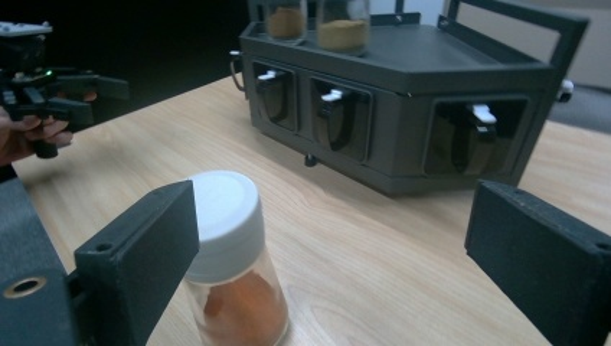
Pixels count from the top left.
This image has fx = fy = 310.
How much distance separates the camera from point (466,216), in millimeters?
351mm.
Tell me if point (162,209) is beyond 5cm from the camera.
Yes.
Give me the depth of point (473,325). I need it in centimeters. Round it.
25cm.
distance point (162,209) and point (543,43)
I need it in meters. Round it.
1.73m.
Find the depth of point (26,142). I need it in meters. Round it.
0.44m.
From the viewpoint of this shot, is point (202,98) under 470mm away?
No.
